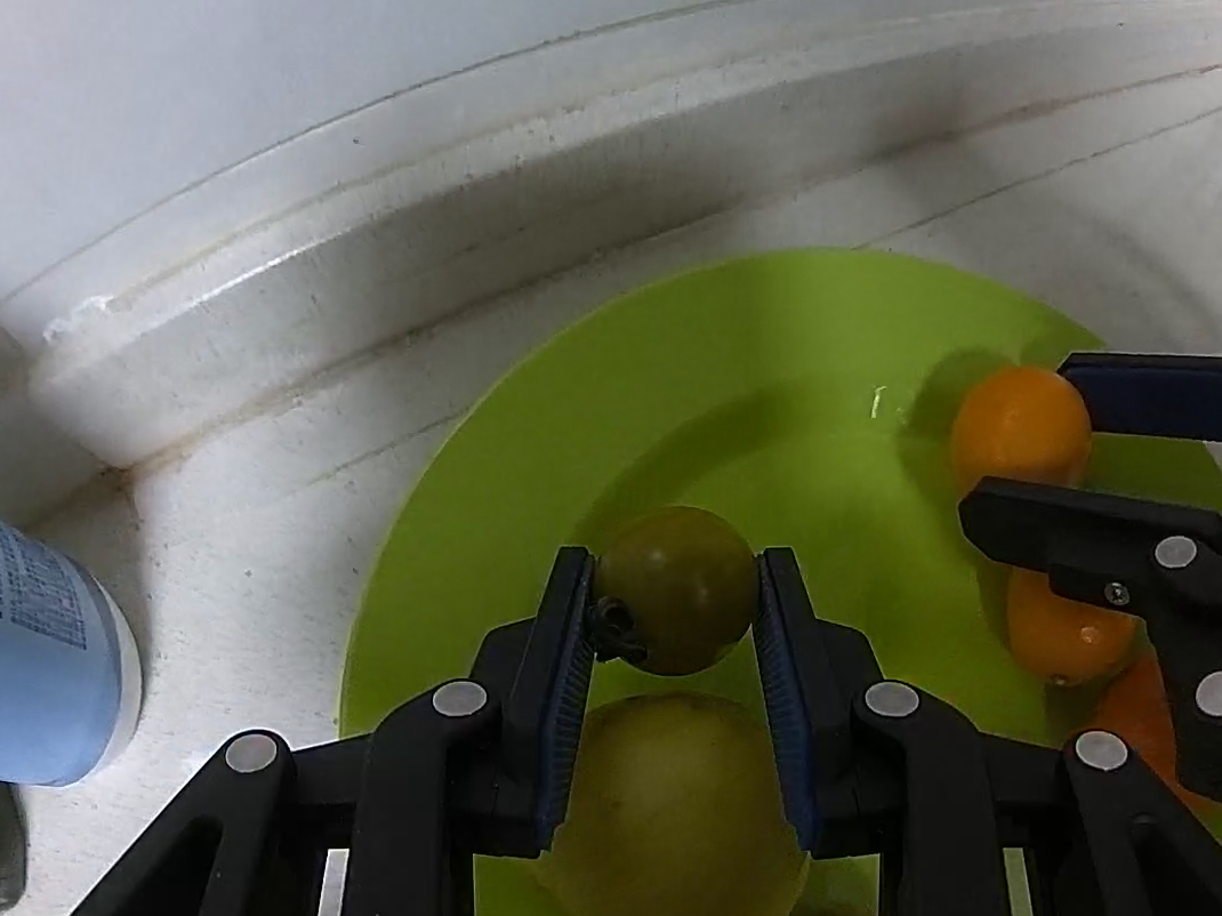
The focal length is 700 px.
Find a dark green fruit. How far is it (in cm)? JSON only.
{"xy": [678, 570], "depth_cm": 10.5}
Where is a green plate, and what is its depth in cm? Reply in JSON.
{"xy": [786, 394], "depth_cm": 16.4}
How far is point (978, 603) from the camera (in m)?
0.146
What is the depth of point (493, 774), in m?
0.069
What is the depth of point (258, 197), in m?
0.134
